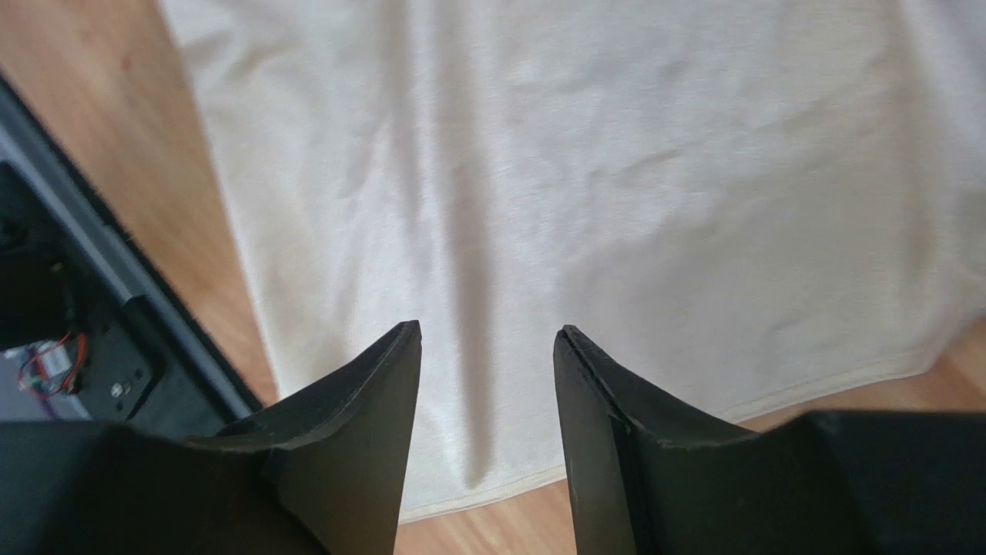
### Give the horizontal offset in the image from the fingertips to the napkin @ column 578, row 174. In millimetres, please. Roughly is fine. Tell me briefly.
37 millimetres right, more or less.

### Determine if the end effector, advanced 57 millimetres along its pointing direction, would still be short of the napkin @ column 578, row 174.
yep

